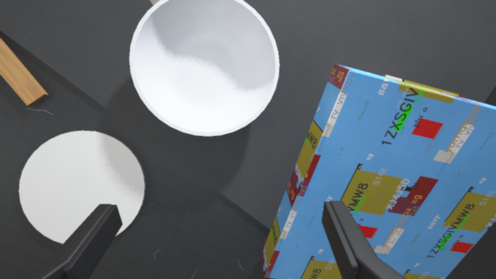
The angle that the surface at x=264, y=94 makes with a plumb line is 32°.
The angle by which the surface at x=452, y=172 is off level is 26°.
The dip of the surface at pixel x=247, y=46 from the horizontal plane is 37°.
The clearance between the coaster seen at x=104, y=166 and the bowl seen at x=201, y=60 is 4.4cm.
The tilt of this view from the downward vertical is 9°.
